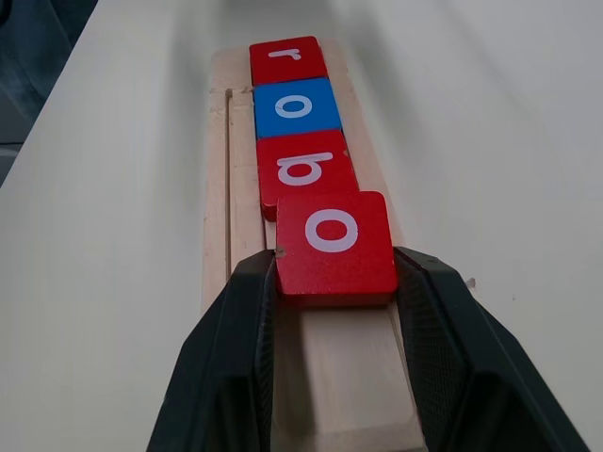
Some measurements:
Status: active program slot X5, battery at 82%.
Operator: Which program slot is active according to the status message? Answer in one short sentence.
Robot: The active program slot is X5.
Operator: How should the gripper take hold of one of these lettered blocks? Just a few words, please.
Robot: Gently, by two opposite sides
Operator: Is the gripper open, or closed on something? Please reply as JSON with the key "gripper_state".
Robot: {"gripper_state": "closed on an object"}
Operator: Depth of the wooden tray at (339, 377) from the viewer? Answer in a sentence.
Robot: The wooden tray at (339, 377) sits about 9.5cm away.
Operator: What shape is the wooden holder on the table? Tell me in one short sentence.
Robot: It is a long, narrow rectangle.
